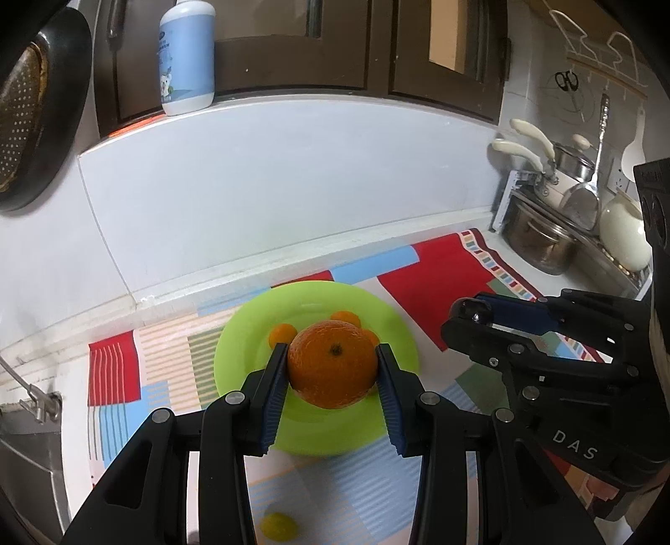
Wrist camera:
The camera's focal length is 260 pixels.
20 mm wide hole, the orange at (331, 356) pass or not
No

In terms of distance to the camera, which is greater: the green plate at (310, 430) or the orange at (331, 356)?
green plate

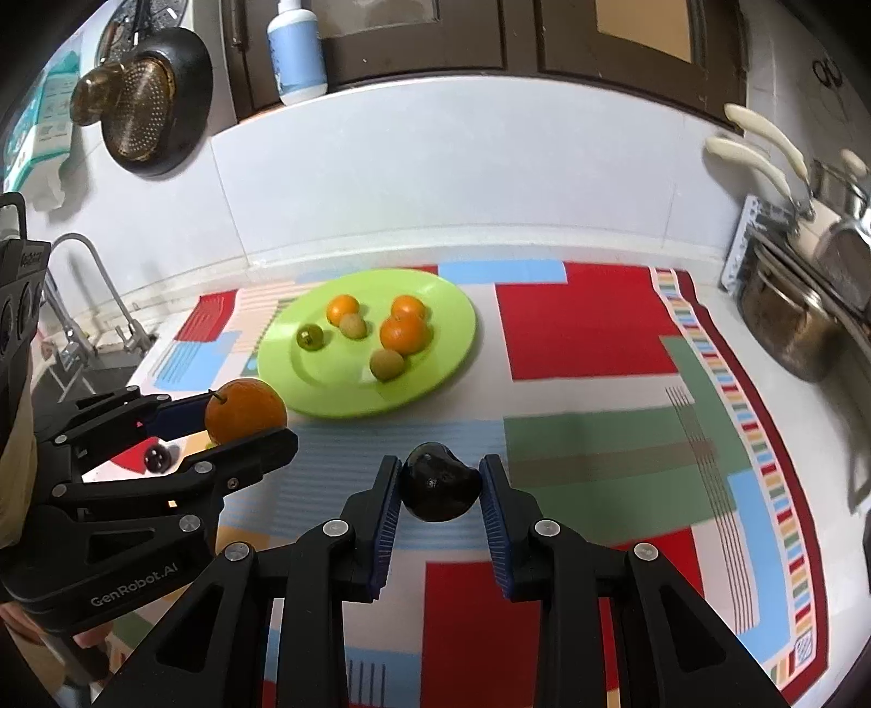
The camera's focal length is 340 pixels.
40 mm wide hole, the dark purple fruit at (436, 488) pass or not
Yes

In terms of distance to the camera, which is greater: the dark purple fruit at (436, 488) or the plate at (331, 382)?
plate

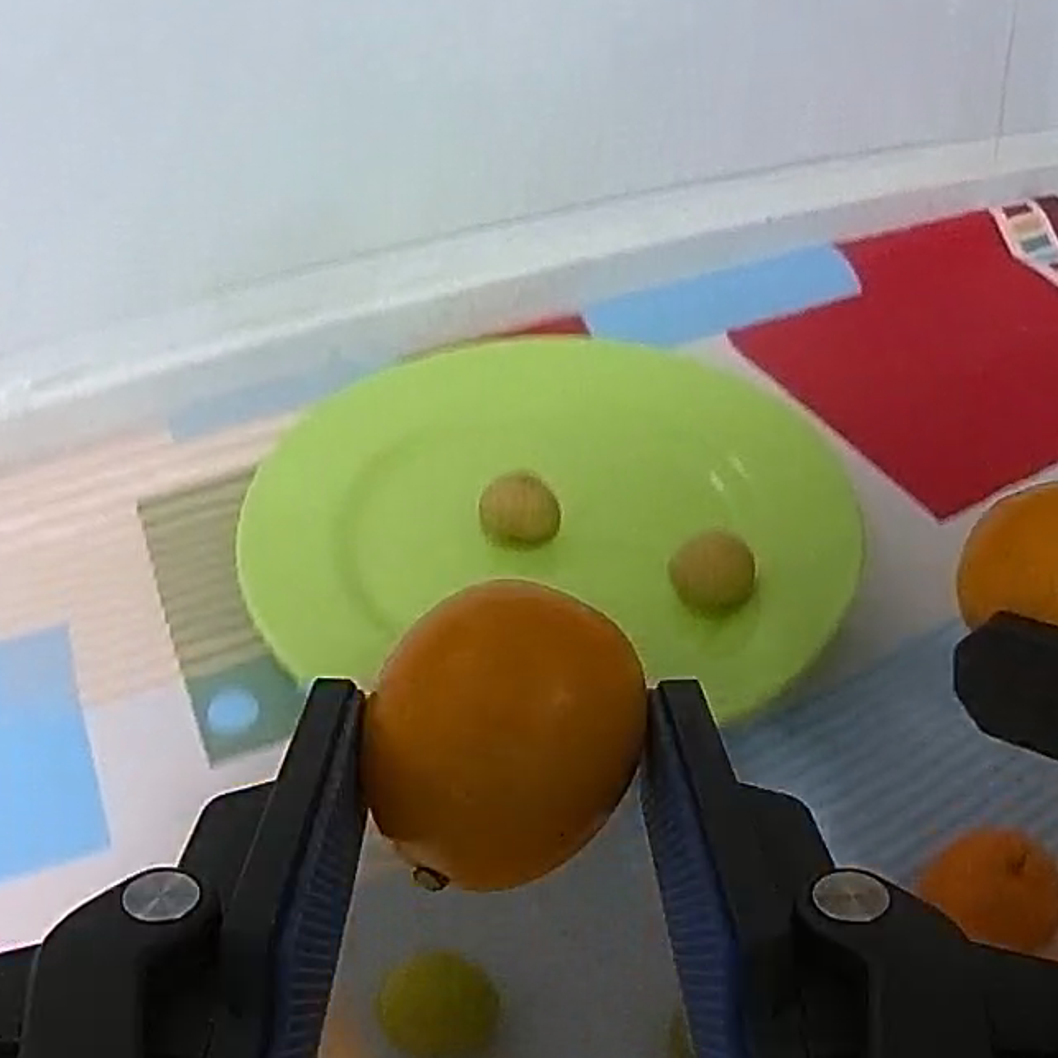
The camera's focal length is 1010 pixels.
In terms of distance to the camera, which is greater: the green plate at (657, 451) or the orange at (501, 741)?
green plate

